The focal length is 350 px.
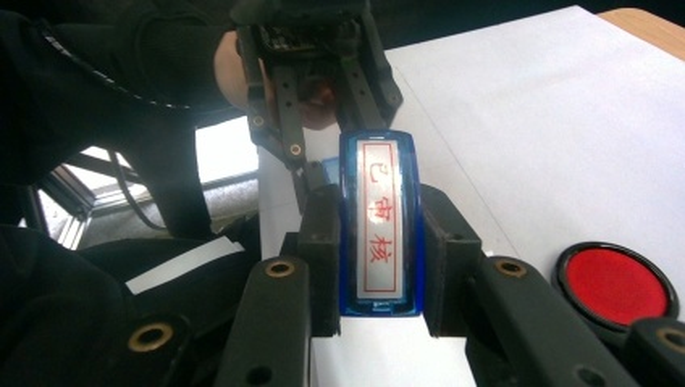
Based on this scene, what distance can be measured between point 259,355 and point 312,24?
6.67 inches

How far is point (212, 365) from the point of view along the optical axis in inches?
2.48

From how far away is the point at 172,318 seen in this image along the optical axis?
60 millimetres

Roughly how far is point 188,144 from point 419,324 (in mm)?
344

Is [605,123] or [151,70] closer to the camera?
[151,70]

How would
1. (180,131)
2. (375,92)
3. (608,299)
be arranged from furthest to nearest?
(180,131) → (608,299) → (375,92)

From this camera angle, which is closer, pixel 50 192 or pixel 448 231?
pixel 448 231

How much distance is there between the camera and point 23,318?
0.244 meters

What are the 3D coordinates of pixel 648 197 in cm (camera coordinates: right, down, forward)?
(25.4, 0.4, 28.9)

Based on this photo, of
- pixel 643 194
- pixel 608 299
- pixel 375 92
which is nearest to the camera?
pixel 375 92

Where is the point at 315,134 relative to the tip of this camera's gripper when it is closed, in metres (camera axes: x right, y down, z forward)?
(-0.039, -0.074, 0.293)

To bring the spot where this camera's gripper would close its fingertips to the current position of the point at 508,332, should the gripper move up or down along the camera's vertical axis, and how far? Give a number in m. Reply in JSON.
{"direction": "down", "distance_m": 0.016}

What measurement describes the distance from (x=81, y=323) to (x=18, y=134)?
0.585 ft

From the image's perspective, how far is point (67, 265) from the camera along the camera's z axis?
29.6cm

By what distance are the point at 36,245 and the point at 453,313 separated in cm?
34.5

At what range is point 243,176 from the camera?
1.411 m

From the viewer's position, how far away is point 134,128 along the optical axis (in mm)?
350

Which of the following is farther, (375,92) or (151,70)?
(151,70)

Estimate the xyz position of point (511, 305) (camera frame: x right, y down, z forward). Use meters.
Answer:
(0.029, 0.019, 0.060)

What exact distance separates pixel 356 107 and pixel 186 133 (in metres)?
0.307

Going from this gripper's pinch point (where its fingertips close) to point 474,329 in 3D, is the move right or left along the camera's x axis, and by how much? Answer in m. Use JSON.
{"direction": "right", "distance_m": 0.019}

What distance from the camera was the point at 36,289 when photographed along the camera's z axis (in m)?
0.263

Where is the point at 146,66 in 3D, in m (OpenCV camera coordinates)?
(-0.159, -0.103, 0.284)

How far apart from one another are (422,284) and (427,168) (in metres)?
0.269

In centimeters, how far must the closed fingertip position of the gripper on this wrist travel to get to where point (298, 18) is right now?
11.4

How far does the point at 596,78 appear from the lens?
40.0cm

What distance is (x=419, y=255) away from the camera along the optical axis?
89mm
